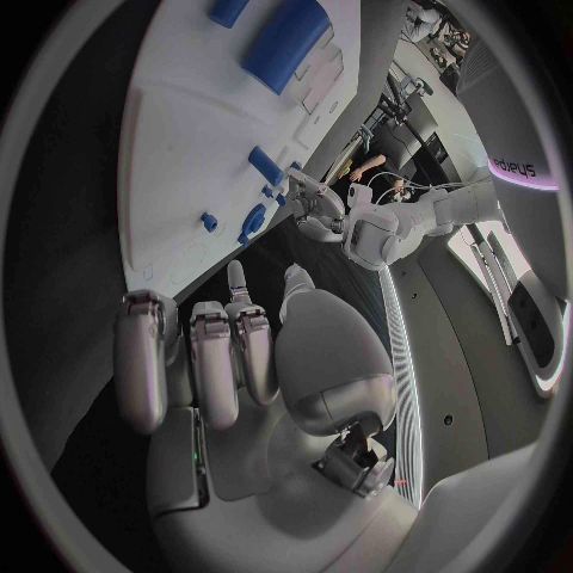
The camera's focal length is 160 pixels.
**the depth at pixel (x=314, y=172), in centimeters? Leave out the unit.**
51.2

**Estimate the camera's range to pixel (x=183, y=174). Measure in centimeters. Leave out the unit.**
9.0

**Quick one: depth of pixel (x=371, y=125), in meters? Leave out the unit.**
1.079

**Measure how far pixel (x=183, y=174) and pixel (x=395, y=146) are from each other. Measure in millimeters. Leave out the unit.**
1877

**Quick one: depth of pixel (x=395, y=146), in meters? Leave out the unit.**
1.111

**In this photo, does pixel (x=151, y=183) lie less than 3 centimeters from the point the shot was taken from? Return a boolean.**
false

